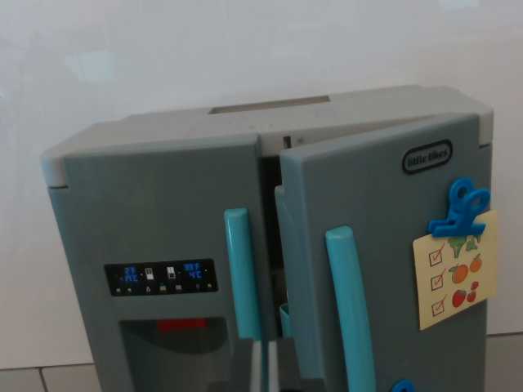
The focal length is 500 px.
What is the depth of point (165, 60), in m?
0.624
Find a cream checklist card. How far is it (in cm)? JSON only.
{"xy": [456, 269], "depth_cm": 39.6}
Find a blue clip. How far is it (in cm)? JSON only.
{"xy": [461, 204], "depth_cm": 38.1}
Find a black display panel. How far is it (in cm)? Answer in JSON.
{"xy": [161, 278], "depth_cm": 42.0}
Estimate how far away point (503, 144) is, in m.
0.632
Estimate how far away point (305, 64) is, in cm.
61.6
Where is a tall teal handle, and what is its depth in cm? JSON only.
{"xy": [351, 314], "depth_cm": 33.5}
